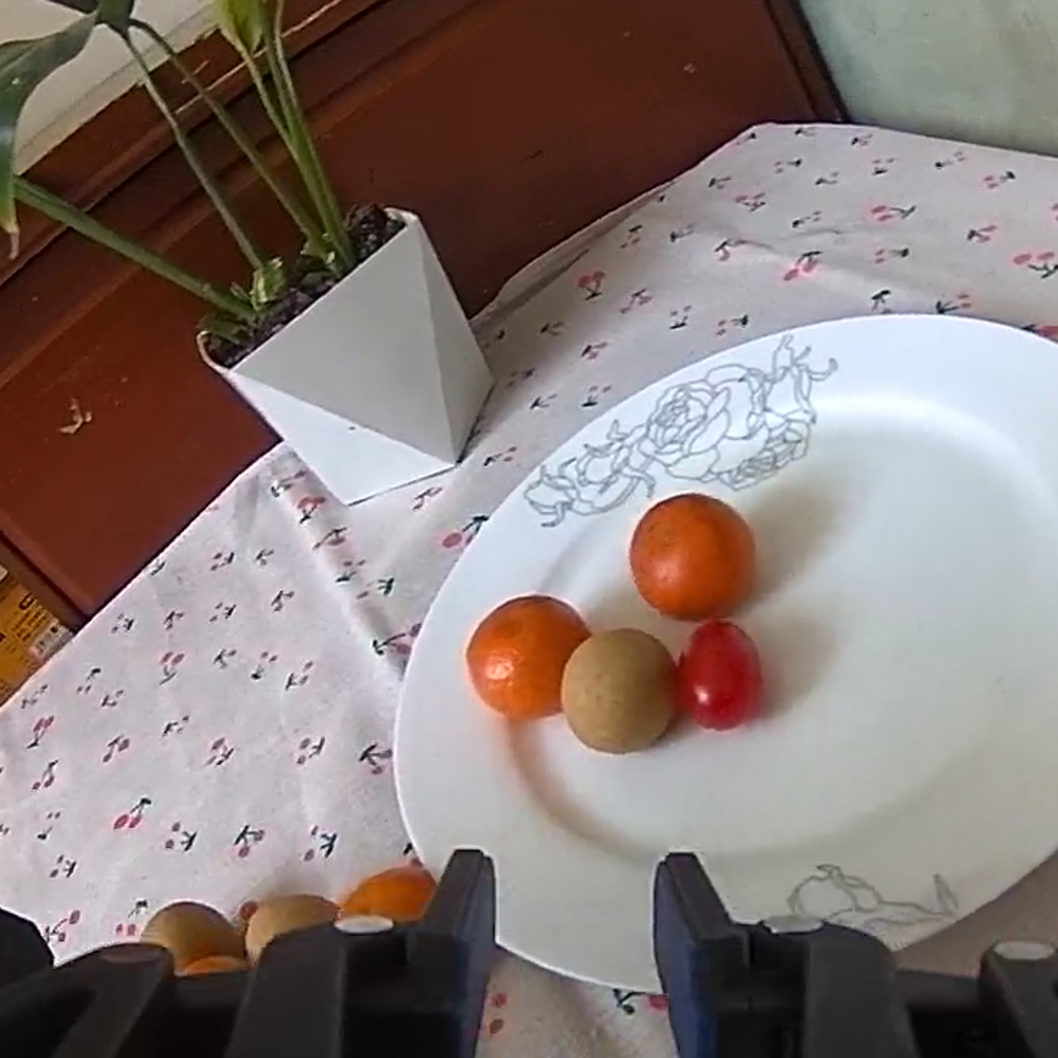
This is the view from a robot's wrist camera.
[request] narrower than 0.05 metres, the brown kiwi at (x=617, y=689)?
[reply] Yes.
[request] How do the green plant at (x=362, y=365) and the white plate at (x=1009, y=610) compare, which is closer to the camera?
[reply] the white plate
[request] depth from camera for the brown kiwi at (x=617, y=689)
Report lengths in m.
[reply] Around 0.235 metres.
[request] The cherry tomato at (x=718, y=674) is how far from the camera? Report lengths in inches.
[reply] The cherry tomato at (x=718, y=674) sits about 9.1 inches away.
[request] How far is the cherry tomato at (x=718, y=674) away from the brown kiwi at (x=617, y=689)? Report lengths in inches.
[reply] About 0.9 inches apart.
